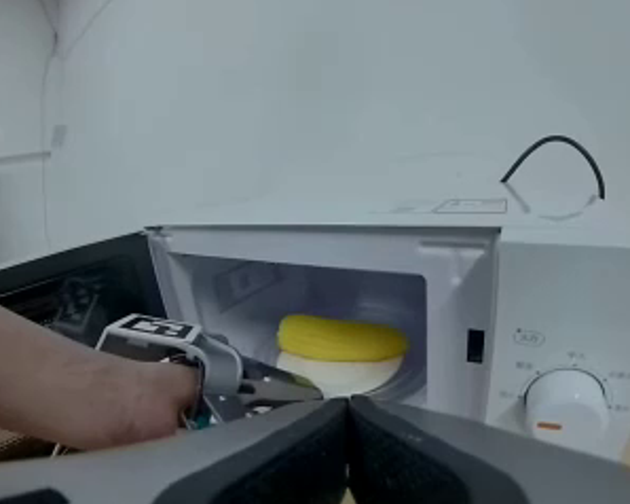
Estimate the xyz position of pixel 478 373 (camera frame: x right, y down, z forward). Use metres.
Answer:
(0.095, 0.074, 0.168)

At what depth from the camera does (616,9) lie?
35.0cm

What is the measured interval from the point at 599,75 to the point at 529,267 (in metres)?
0.634

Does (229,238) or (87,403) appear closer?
(87,403)

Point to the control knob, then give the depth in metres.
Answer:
(567, 399), 0.105 metres

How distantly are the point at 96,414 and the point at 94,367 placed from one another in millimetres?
25

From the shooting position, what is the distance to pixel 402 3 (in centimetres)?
57.7

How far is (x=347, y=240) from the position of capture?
0.196 m

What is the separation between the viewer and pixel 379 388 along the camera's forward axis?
32.0cm

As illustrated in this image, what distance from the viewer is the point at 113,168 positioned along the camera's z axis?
144.2 centimetres

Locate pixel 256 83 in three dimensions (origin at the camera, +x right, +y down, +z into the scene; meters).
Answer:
(-0.175, -0.478, 0.846)

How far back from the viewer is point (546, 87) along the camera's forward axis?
47.7 centimetres

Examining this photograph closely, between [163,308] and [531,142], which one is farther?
[531,142]

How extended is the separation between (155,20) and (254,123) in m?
0.734

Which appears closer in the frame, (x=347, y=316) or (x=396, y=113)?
(x=347, y=316)

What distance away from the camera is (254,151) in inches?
35.87

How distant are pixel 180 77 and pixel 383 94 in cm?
77.6

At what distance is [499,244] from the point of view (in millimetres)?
120
